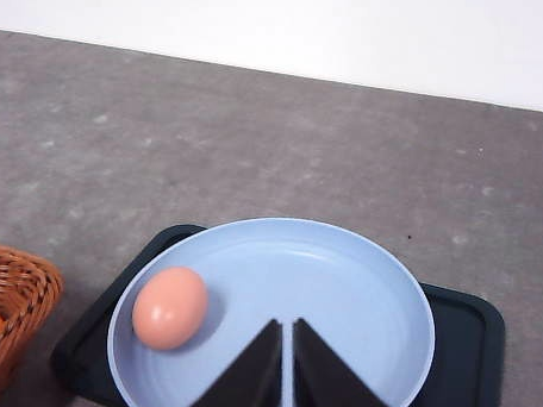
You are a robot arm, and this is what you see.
What is the distance between the spot at pixel column 328, row 301 and the spot at pixel column 26, row 313, measured point to point, in meters? ~0.190 m
How far off is the spot at pixel column 322, row 326 from whoever took this picture, in meters? ~0.359 m
What's the depth to the spot at pixel column 367, row 402, in meters? ~0.084 m
In terms of distance to the camera, which is greater: the spot at pixel column 270, row 369 or the spot at pixel column 455, row 380? The spot at pixel column 455, row 380
How far into the scene is the spot at pixel column 328, row 301, counting from the camera, in meters? ~0.376 m
How far from the spot at pixel column 455, row 380 is the spot at pixel column 367, row 402, in meters? ~0.277 m
Quick one: depth of the spot at pixel column 26, row 313, in meters? ~0.303 m
